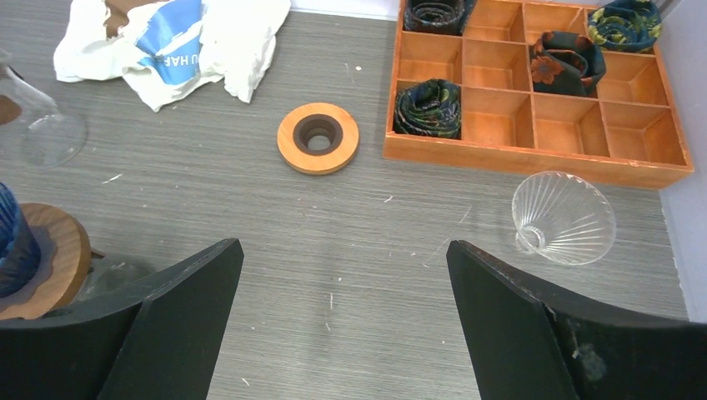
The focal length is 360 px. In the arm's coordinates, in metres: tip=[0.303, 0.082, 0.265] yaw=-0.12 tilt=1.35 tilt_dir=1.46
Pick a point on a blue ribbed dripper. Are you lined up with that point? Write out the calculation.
Blue ribbed dripper: at (21, 253)
Where the gripper would land, going straight down: (347, 332)
Error right in the image ≈ -0.204 m
Error up in the image ≈ 0.023 m
Image right, in the arm's axes = (cos(yaw), sin(yaw)) = (cos(-0.12), sin(-0.12)) = (0.993, -0.120)
Image up, in the arm's axes = (-sin(yaw), cos(yaw)) = (0.120, 0.993)
Move = error right × image right + error up × image up = -0.204 × (0.993, -0.120) + 0.023 × (0.120, 0.993) = (-0.200, 0.047) m
Target = tip + move = (0.303, 0.082) + (-0.200, 0.047) = (0.103, 0.129) m
Distance to move = √((-0.200)² + 0.047²) = 0.205 m
Lined up (within 0.02 m)? 0.205 ≥ 0.02, so no
